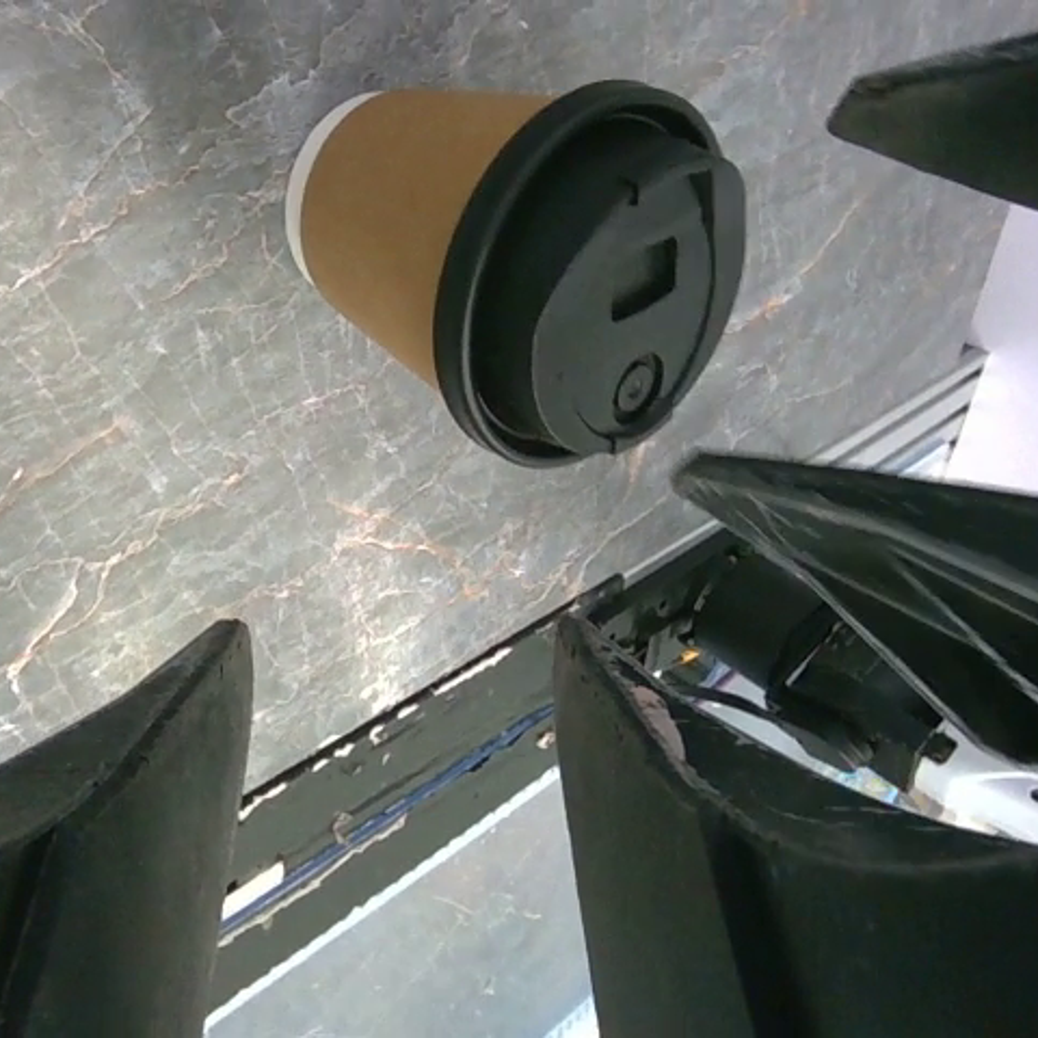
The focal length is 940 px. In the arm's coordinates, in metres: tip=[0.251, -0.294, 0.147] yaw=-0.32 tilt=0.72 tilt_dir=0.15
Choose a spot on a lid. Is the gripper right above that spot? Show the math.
Lid: pixel (595, 254)
Going straight down, the gripper lands at: (71, 365)
Error right in the picture ≈ 0.072 m
Error up in the picture ≈ 0.042 m
Picture right, in the arm's axes = (cos(yaw), sin(yaw)) = (cos(-0.32), sin(-0.32)) = (0.949, -0.315)
Picture up, in the arm's axes = (-sin(yaw), cos(yaw)) = (0.315, 0.949)
Move = error right * picture right + error up * picture up = 0.072 * (0.949, -0.315) + 0.042 * (0.315, 0.949) = (0.082, 0.017) m
Target = tip + move = (0.251, -0.294) + (0.082, 0.017) = (0.333, -0.277) m
Length of the move = sqrt(0.082^2 + 0.017^2) = 0.084 m
Lined up (within 0.02 m)? 0.084 >= 0.02, so no
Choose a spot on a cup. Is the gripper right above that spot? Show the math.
Cup: pixel (520, 221)
Going straight down, the gripper lands at: (71, 365)
Error right in the picture ≈ 0.064 m
Error up in the picture ≈ 0.045 m
Picture right, in the arm's axes = (cos(yaw), sin(yaw)) = (cos(-0.32), sin(-0.32)) = (0.949, -0.315)
Picture up, in the arm's axes = (-sin(yaw), cos(yaw)) = (0.315, 0.949)
Move = error right * picture right + error up * picture up = 0.064 * (0.949, -0.315) + 0.045 * (0.315, 0.949) = (0.075, 0.023) m
Target = tip + move = (0.251, -0.294) + (0.075, 0.023) = (0.326, -0.271) m
Length of the move = sqrt(0.075^2 + 0.023^2) = 0.078 m
Lined up (within 0.02 m)? 0.078 >= 0.02, so no
